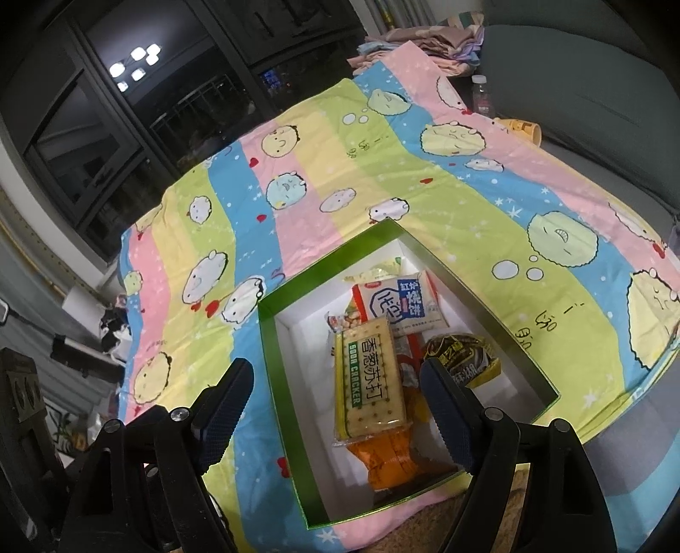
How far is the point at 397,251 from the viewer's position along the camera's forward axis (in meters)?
0.348

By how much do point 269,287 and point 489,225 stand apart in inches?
14.99

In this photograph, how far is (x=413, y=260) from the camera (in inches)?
13.07

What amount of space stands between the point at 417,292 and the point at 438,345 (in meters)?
0.080

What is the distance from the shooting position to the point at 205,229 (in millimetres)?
645

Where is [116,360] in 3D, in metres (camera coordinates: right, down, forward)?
(-0.775, 0.245, 0.651)

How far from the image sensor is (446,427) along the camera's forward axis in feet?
0.253

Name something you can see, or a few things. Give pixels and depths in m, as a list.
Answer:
- soda cracker pack (369, 378): 0.201 m
- orange packet (391, 459): 0.162 m
- green box (272, 340): 0.303 m
- dark packet (459, 357): 0.195 m

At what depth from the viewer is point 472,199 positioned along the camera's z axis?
14.91 inches

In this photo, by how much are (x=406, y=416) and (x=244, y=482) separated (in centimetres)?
23.4

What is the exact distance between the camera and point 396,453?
16.4 centimetres

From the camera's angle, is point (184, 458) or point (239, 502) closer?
point (184, 458)

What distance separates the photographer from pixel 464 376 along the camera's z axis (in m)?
0.192

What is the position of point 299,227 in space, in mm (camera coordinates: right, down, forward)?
(-81, -134, 537)

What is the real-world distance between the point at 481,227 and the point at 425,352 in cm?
22.3

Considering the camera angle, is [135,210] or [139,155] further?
[135,210]

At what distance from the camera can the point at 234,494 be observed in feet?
0.779

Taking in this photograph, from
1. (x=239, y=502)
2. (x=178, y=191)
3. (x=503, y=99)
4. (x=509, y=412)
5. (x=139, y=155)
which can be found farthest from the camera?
(x=139, y=155)
